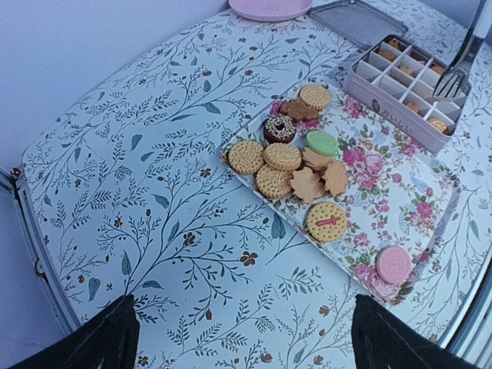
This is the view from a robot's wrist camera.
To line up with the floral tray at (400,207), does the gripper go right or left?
Right.

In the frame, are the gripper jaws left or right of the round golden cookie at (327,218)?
Left.

